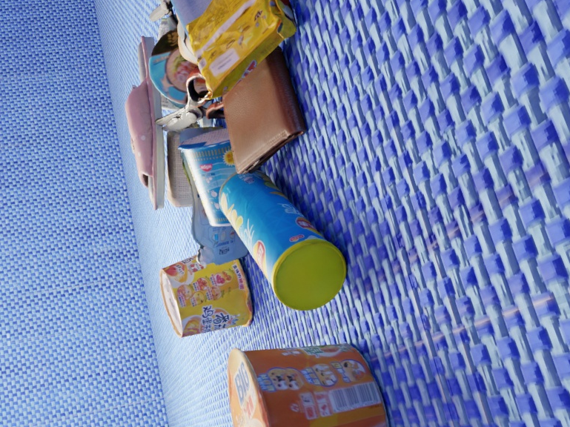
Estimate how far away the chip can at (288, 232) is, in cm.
70.7
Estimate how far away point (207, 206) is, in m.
0.91
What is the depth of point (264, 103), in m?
0.71
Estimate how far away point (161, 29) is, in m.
1.09
